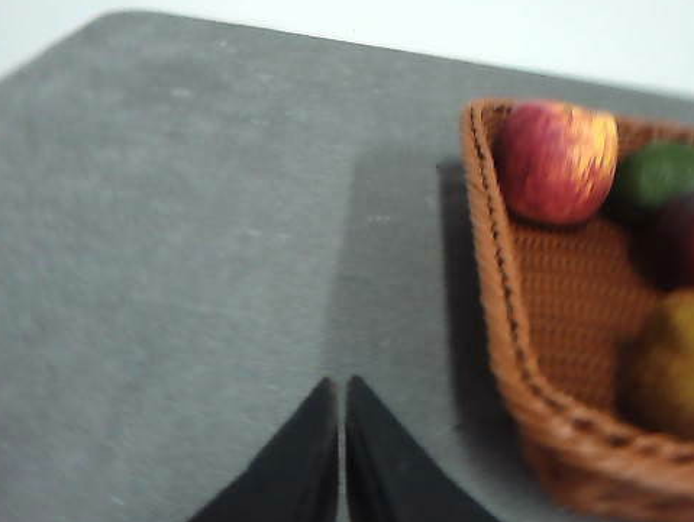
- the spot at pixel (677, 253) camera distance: 13.5 inches
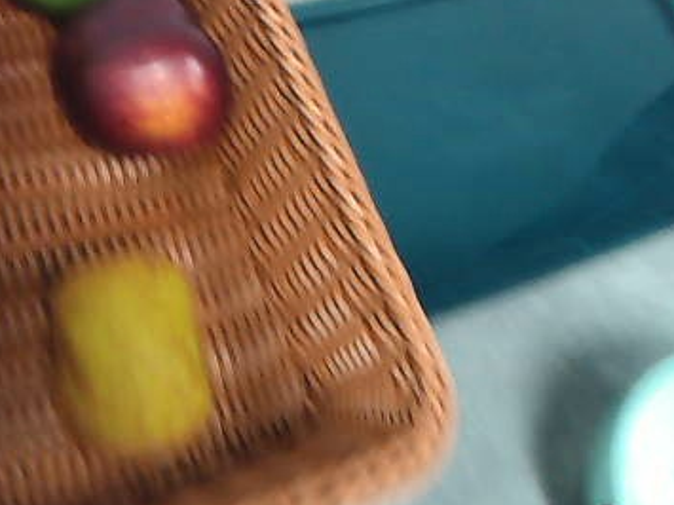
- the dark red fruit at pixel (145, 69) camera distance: 12.5 inches
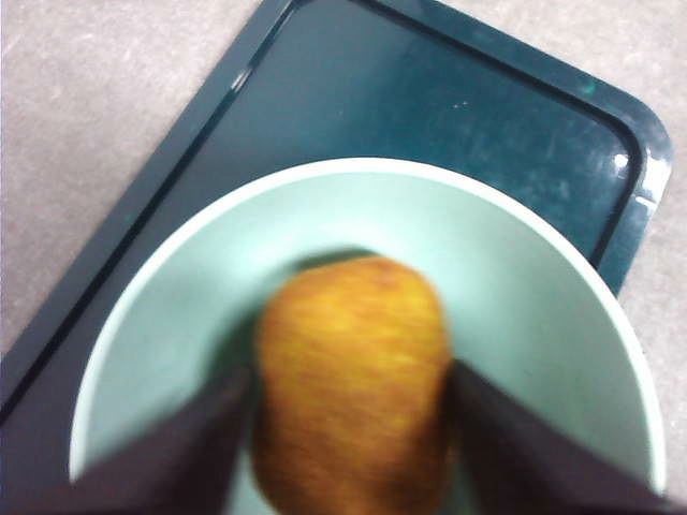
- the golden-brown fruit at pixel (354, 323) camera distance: 4.2 inches
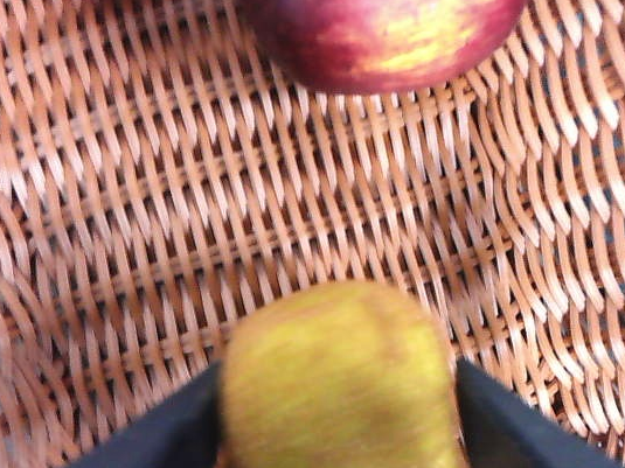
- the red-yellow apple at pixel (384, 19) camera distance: 4.2 inches
